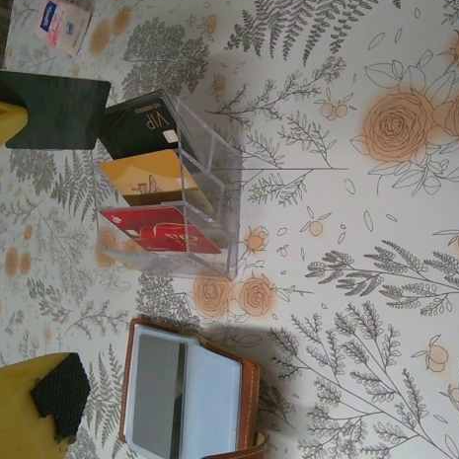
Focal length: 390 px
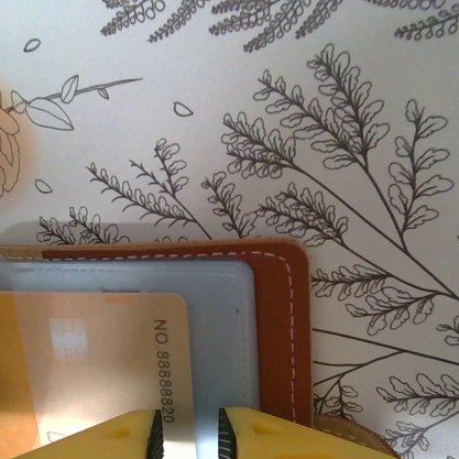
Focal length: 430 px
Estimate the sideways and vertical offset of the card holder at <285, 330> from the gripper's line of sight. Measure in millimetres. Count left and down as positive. (-19, -22)
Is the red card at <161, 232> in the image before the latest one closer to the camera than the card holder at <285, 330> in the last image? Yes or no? No.
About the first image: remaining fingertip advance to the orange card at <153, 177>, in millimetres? 192
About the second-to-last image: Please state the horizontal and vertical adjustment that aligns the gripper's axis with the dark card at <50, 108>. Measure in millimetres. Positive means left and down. (124, -39)
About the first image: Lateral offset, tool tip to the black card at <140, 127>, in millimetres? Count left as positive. 89
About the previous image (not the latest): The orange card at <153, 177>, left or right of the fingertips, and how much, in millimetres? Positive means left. 83
